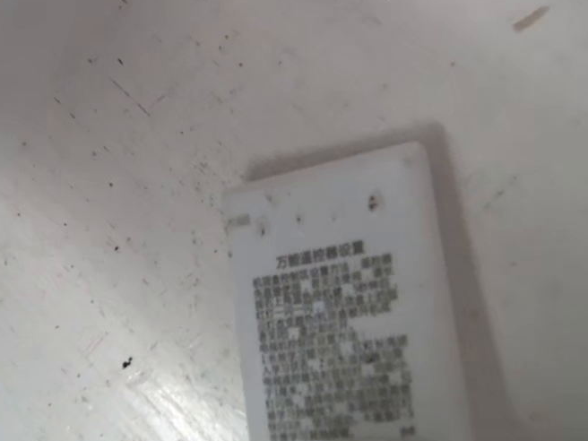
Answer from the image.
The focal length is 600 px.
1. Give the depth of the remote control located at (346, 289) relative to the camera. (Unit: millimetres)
127
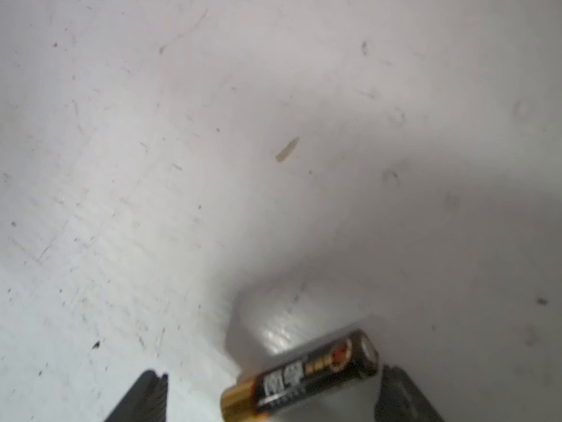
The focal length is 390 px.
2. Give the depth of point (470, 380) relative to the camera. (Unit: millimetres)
97
